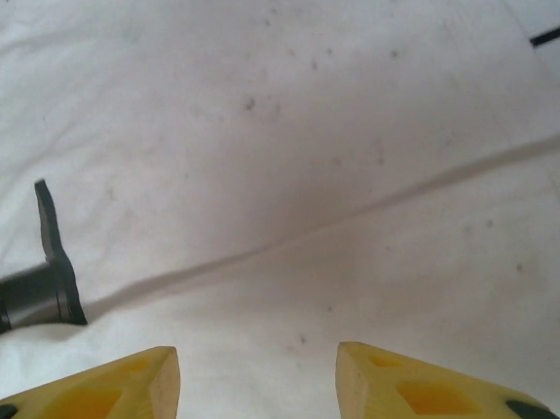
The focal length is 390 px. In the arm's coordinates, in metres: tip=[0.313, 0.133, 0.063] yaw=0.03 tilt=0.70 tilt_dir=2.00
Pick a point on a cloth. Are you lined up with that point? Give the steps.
Cloth: pixel (290, 171)
Going straight down, the gripper lands at: (300, 338)
Gap right in the picture ≈ 0.000 m
Gap up in the picture ≈ 0.065 m
Picture right, in the arm's axes = (cos(yaw), sin(yaw)) = (cos(0.03), sin(0.03)) = (1.000, 0.030)
Picture up, in the arm's axes = (-sin(yaw), cos(yaw)) = (-0.030, 1.000)
Move = gap right × picture right + gap up × picture up = 0.000 × (1.000, 0.030) + 0.065 × (-0.030, 1.000) = (-0.002, 0.065) m
Target = tip + move = (0.313, 0.133) + (-0.002, 0.065) = (0.311, 0.198) m
Distance to move = √((-0.002)² + 0.065²) = 0.065 m
Lined up (within 0.02 m)? 0.065 ≥ 0.02, so no
